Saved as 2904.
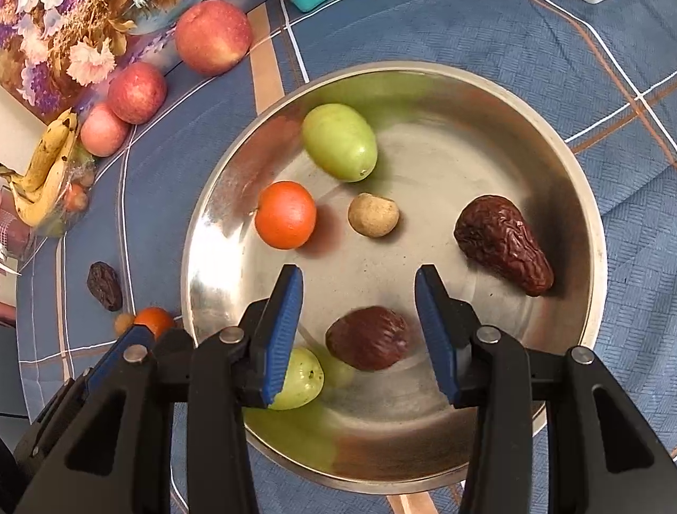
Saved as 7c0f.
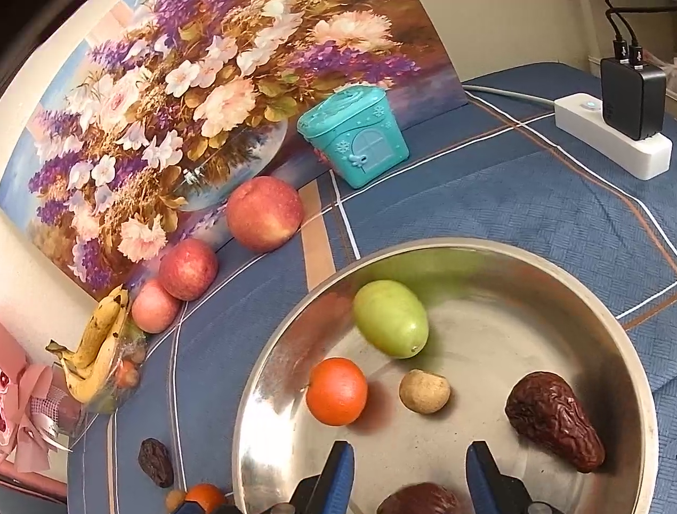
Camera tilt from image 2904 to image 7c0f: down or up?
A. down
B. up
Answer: B
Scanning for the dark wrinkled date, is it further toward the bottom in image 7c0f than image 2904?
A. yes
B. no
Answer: A
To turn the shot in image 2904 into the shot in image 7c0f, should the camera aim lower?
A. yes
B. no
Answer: B
